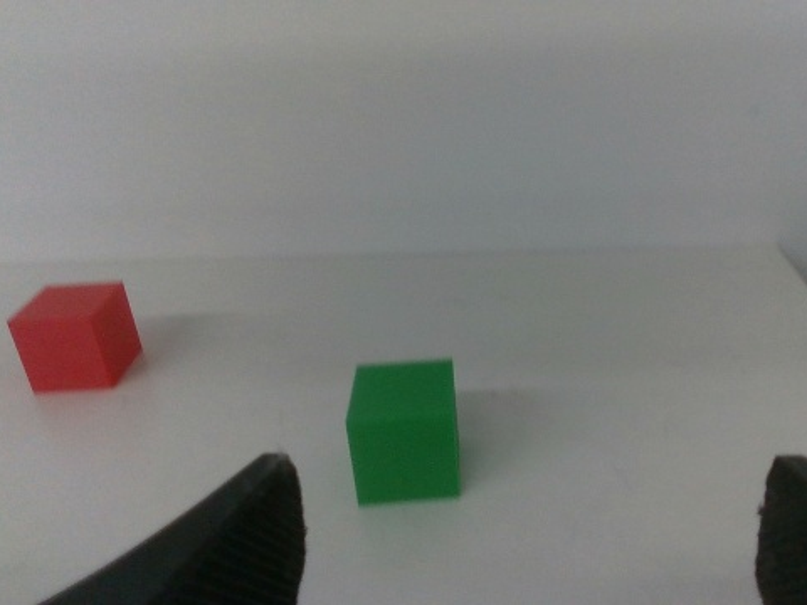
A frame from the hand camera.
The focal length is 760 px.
* **the green cube at x=402, y=405 physical width:** 5cm
* **greater camera distance (the green cube at x=402, y=405, the red cube at x=74, y=326):** the red cube
